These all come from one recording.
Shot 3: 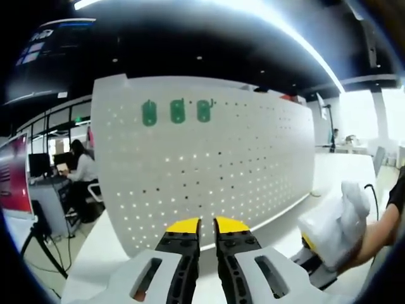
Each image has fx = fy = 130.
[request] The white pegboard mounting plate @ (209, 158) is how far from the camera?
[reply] Maybe 26.1 cm.
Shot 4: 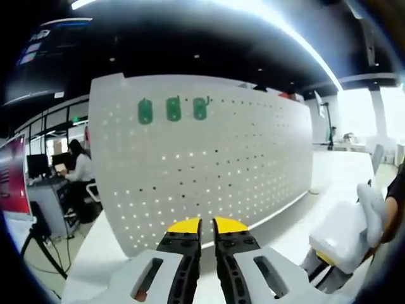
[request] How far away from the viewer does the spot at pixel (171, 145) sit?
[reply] About 23.4 cm from the camera.
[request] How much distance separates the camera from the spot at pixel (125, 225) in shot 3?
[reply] Somewhere near 20.7 cm.
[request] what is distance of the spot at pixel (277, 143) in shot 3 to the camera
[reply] The camera is 33.1 cm from the spot at pixel (277, 143) in shot 3.
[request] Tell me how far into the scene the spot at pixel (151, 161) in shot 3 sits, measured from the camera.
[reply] 22.3 cm, roughly.
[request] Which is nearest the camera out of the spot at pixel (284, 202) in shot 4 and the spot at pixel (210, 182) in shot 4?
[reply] The spot at pixel (210, 182) in shot 4, I think.
